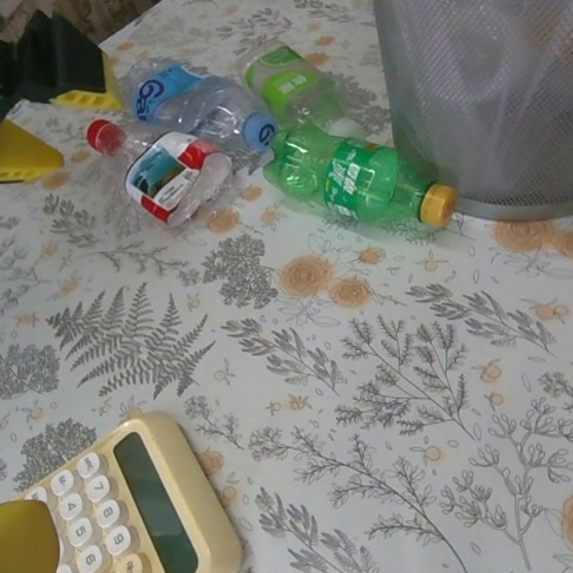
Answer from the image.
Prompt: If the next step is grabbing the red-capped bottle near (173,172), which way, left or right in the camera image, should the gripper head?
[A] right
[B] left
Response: [B]

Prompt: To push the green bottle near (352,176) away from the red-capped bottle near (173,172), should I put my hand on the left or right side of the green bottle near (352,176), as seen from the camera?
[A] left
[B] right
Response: [A]

